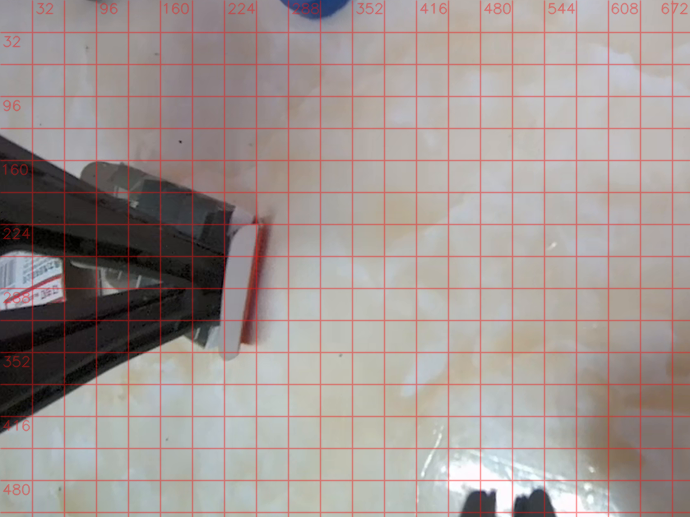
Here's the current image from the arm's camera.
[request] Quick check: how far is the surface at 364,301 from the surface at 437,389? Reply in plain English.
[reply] Just about 3 centimeters.
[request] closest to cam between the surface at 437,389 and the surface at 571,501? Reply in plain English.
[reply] The surface at 571,501 is closer.
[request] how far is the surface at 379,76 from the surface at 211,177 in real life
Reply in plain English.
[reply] Roughly 8 centimeters.
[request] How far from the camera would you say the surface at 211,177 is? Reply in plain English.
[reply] Roughly 20 centimeters.
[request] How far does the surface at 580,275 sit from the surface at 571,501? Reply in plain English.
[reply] ~4 centimeters
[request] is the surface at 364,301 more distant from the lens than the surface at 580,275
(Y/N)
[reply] Y
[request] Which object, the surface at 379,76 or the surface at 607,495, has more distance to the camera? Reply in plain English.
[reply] The surface at 379,76.
